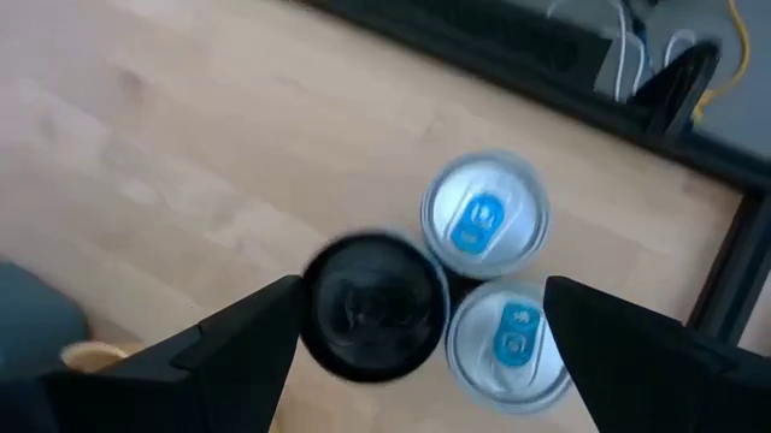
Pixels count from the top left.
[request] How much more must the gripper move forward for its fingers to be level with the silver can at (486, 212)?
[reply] 51 millimetres
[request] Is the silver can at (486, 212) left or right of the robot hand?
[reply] right
